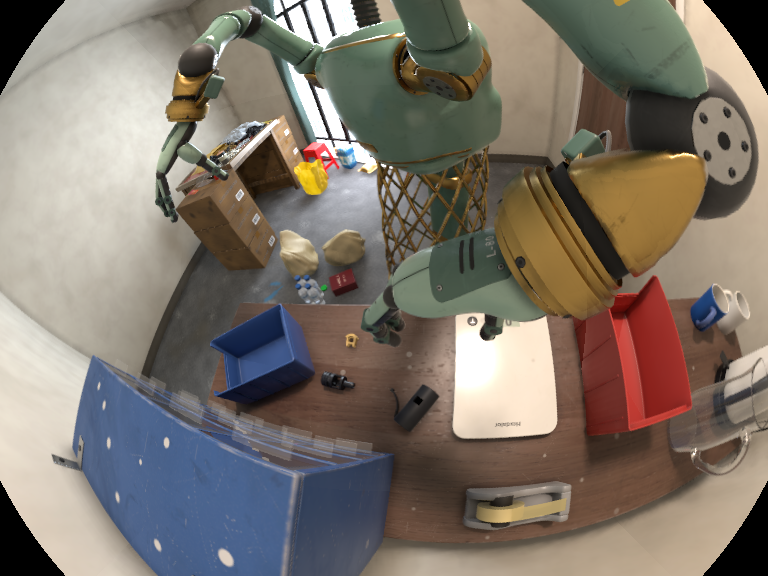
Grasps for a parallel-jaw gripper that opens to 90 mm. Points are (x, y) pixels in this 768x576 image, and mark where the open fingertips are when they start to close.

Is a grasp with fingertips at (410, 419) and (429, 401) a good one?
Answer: No

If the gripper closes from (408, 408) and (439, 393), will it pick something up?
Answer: No

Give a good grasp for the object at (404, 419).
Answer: [[391, 417], [443, 397]]

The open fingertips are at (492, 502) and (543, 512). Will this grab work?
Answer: No

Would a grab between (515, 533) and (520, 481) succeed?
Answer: Yes

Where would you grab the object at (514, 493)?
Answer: [[515, 531], [521, 484]]

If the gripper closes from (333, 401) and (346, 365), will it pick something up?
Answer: Yes

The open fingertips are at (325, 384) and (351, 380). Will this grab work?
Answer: No

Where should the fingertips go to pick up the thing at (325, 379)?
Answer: [[337, 396], [343, 371]]

